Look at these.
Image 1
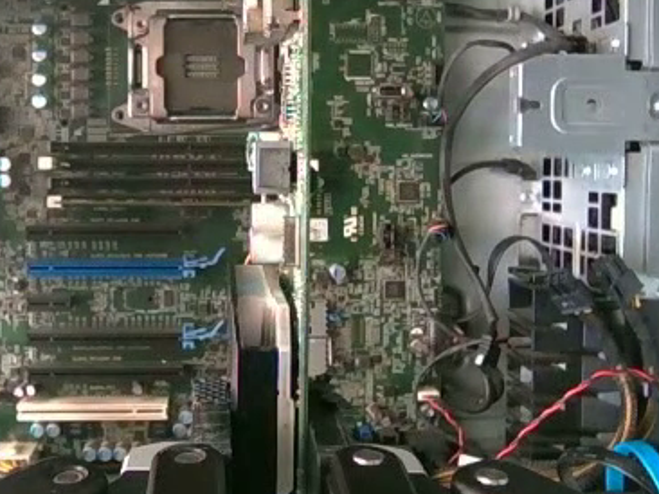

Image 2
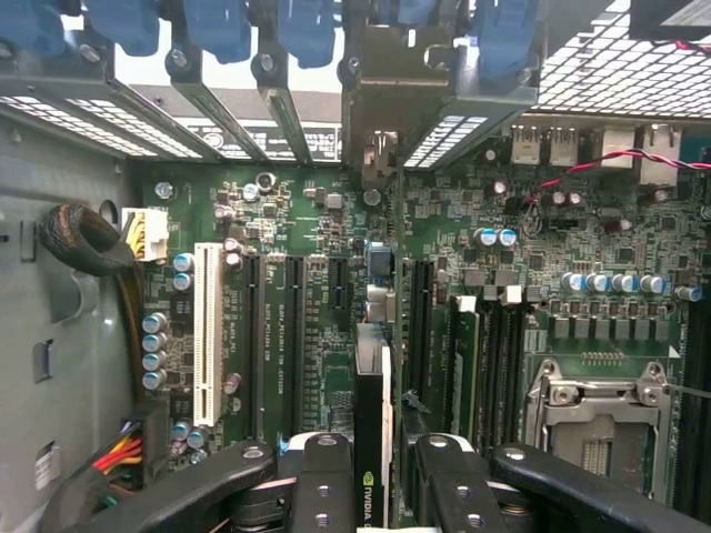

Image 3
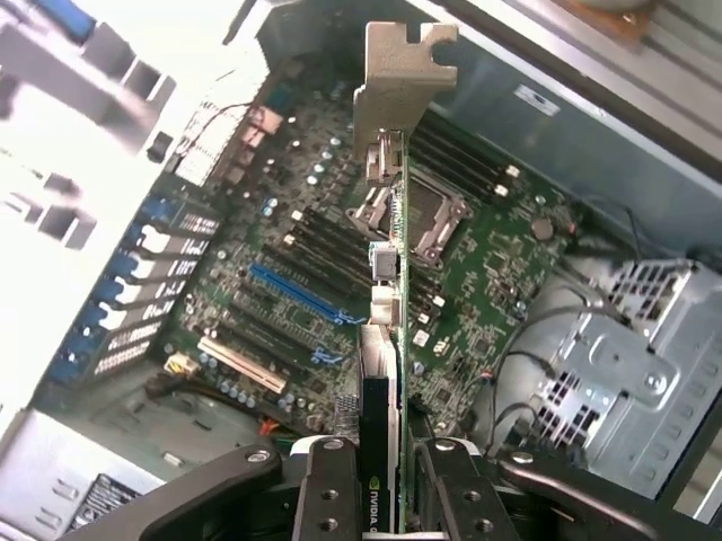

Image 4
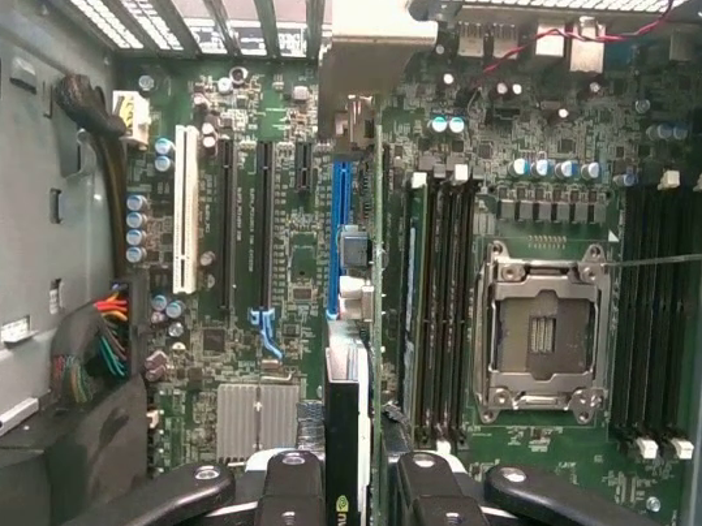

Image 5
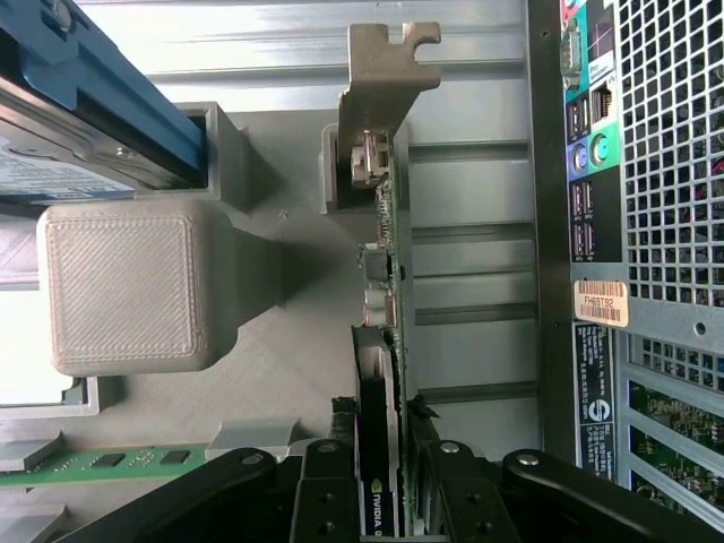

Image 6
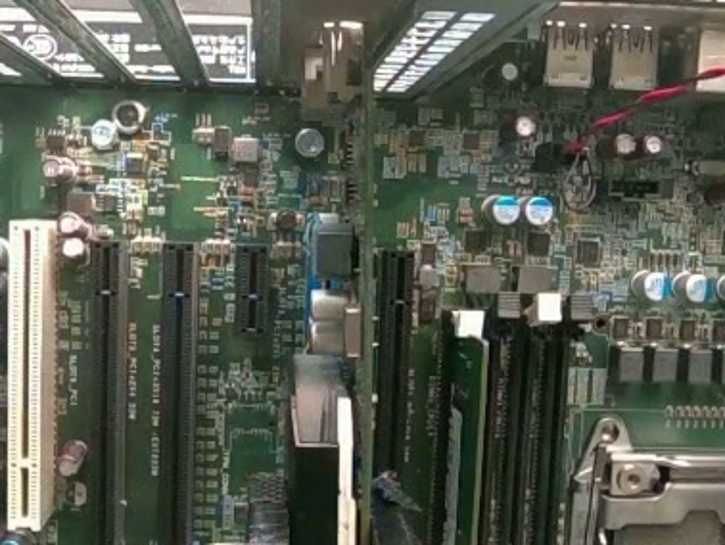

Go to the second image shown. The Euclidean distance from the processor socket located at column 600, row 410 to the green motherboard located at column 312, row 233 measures 170 mm.
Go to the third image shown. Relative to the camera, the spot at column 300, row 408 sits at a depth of 413 mm.
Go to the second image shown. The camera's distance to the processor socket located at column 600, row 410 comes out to 219 mm.
